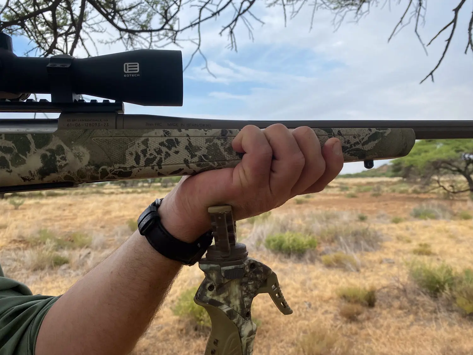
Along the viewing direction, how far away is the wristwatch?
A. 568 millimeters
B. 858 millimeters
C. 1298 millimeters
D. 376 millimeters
D.
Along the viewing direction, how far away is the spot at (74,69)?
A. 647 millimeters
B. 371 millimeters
B.
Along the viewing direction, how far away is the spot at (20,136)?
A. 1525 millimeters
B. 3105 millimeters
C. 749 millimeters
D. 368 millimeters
D.
